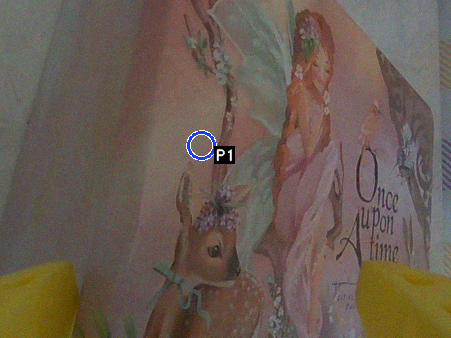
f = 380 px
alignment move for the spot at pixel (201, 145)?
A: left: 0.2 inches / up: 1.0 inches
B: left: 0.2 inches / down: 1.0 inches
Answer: A
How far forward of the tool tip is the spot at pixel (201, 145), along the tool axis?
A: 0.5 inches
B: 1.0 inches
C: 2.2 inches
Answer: B
